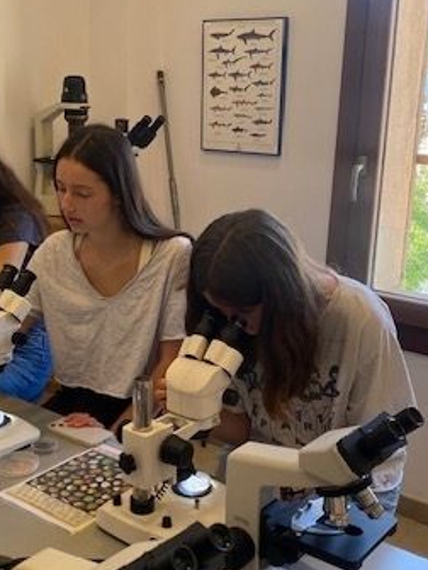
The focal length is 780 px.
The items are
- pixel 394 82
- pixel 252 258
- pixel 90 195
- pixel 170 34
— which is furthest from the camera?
pixel 170 34

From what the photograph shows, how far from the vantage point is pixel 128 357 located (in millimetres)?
1878

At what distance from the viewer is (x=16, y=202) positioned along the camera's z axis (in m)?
2.19

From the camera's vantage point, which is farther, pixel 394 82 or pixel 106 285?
pixel 394 82

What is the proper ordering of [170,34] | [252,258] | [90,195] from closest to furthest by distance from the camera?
[252,258]
[90,195]
[170,34]

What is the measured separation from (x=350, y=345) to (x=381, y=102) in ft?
4.60

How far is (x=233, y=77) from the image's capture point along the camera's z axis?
2.96 meters

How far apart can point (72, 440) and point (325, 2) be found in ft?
5.90

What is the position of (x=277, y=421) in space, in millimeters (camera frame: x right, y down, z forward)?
(127, 277, 1591)

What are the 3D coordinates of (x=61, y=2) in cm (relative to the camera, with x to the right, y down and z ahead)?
(-59, -110, 303)

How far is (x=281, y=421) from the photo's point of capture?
5.20 feet

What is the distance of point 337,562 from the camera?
3.43 feet

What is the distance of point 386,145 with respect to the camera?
2.69m

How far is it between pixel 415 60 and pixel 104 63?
3.97ft

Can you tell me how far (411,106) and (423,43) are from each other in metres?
0.20

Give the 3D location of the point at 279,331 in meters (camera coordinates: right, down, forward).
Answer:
(0.12, 0.08, 1.41)

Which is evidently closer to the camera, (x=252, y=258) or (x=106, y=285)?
(x=252, y=258)

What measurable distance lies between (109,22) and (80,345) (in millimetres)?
1650

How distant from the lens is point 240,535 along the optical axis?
42.9 inches

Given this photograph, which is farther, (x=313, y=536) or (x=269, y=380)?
(x=269, y=380)

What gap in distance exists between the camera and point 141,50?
3106 mm

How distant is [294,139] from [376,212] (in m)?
0.40

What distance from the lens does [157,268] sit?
1.84 metres
